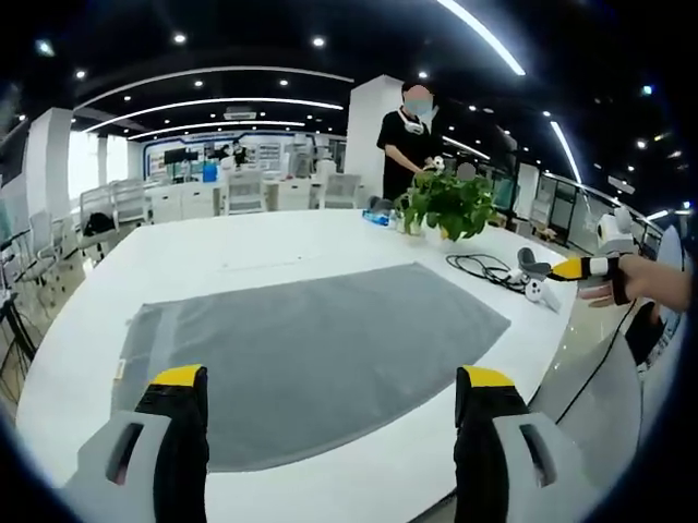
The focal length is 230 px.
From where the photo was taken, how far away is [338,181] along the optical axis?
2.87 metres

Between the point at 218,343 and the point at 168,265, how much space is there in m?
0.37

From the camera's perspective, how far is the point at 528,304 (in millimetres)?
481

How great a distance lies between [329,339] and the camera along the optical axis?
350 mm

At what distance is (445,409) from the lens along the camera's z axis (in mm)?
234

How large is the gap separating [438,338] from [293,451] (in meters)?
0.30

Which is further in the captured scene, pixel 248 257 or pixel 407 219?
pixel 407 219

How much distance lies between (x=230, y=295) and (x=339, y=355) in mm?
253

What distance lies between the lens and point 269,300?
0.43 meters

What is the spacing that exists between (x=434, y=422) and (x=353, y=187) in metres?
3.01

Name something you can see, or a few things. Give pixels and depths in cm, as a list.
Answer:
- white table (217, 245): 65.5 cm

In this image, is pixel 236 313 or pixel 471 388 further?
pixel 236 313

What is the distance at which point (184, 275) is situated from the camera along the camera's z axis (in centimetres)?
47.1

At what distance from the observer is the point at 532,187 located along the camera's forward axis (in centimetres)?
420.3

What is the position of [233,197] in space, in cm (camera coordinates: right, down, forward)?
(-128.0, -80.3, 246.1)

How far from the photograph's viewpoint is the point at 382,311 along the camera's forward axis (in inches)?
17.01

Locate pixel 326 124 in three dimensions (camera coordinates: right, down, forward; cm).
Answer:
(-43.4, -404.8, 578.3)

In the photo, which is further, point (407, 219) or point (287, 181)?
point (287, 181)
